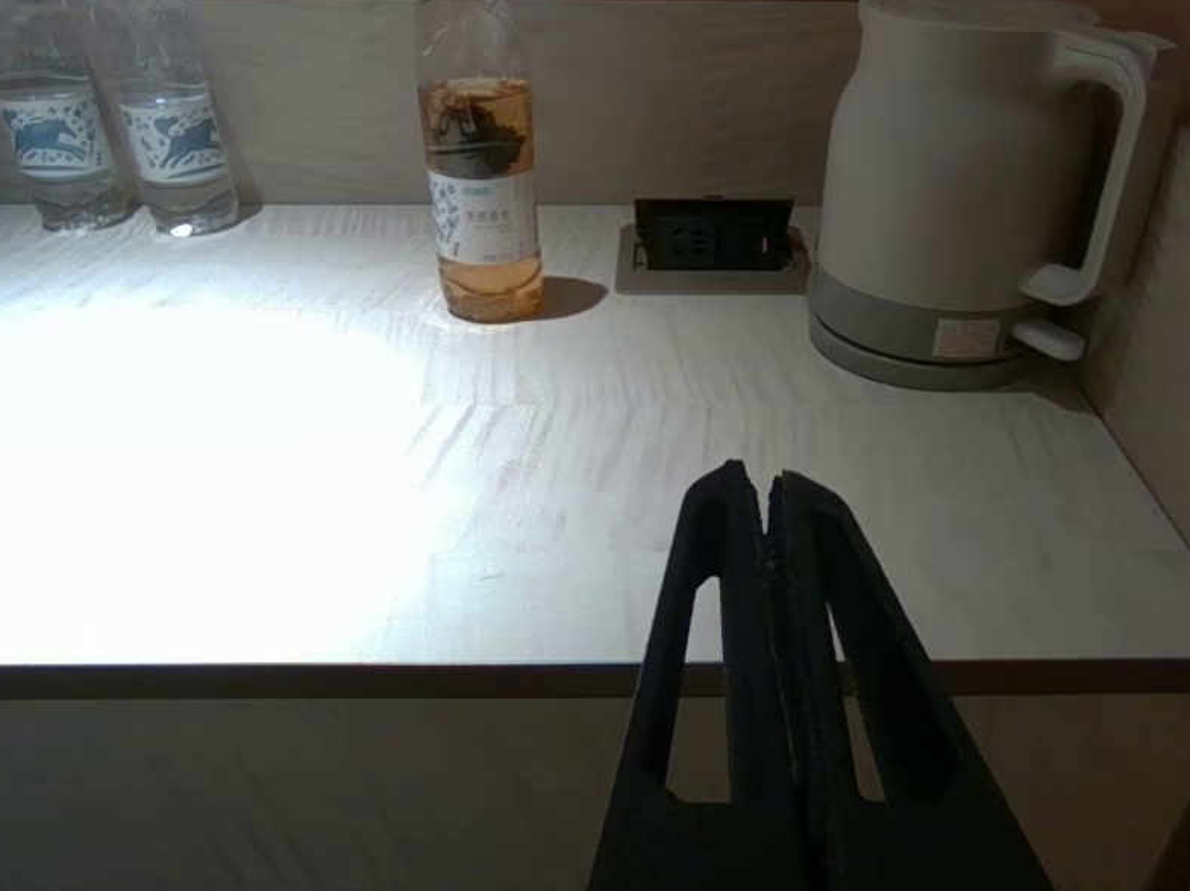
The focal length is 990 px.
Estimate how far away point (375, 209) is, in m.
0.784
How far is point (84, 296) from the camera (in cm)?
64.8
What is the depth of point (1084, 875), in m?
0.482
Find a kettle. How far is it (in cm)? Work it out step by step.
Location: (949, 278)
Opposite edges: (828, 161), (1140, 228)
Size in the image = √((1140 − 828)² + (228 − 161)²) = 319 px
Actual size ≈ 16.7 cm
Distance from the camera = focal length × actual size / size in the image = 990 × 16.7 / 319 = 51.8 cm
